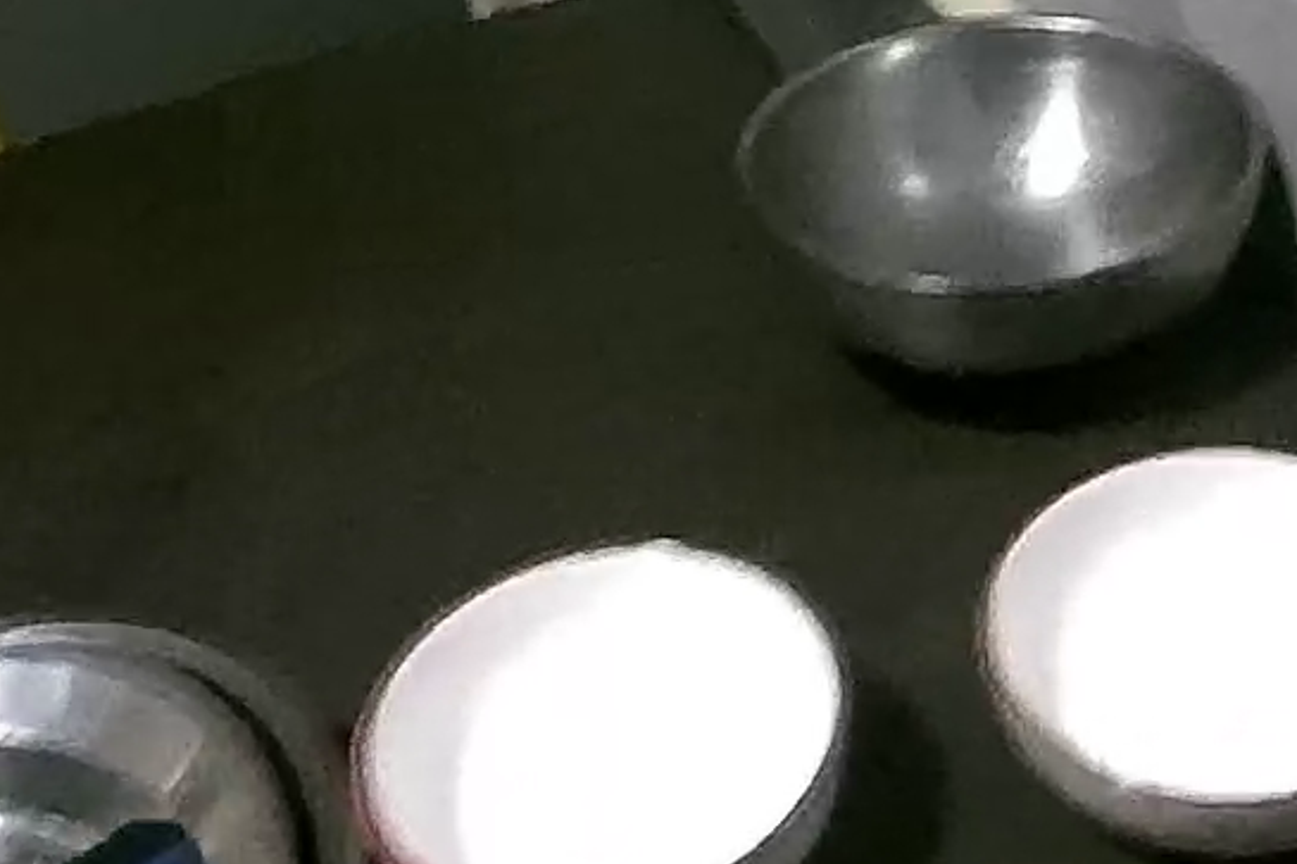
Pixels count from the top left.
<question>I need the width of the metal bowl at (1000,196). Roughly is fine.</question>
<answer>12 centimeters</answer>
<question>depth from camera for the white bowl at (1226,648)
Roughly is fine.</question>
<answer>33 centimeters</answer>
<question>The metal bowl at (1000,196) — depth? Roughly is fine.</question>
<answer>44 centimeters</answer>
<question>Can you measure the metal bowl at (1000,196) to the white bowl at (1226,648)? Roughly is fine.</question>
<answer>15 centimeters</answer>
